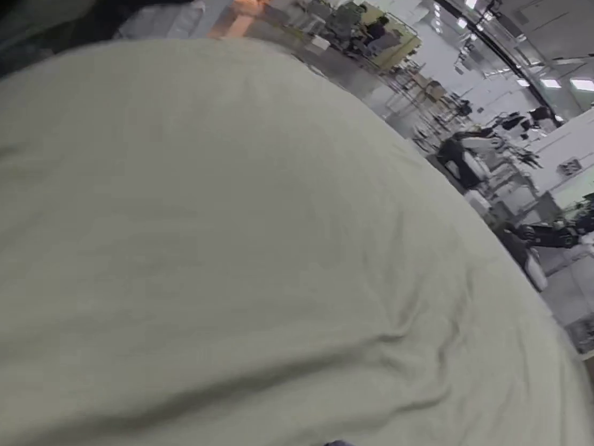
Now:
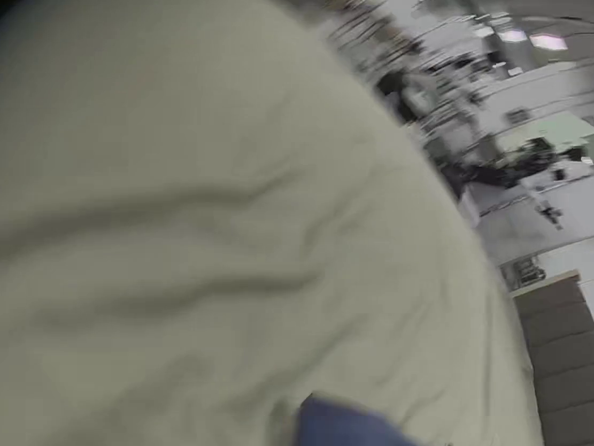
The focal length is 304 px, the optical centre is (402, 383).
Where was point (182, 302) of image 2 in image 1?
[378, 422]
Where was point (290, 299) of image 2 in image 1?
[433, 410]
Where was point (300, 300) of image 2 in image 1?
[439, 409]
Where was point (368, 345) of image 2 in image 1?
[480, 436]
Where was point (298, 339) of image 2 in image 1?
[441, 439]
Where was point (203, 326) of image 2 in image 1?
[392, 436]
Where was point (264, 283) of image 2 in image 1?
[419, 401]
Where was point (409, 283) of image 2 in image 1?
[501, 377]
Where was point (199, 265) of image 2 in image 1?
[382, 394]
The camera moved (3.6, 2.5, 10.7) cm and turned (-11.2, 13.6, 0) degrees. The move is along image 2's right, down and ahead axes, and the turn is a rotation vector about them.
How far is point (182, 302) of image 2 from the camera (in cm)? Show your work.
In image 1: (378, 422)
Lens distortion: too large to triangulate
Depth ≈ 12.5 cm
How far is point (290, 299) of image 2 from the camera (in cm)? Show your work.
In image 1: (433, 410)
Lens distortion: too large to triangulate
Depth ≈ 19.4 cm
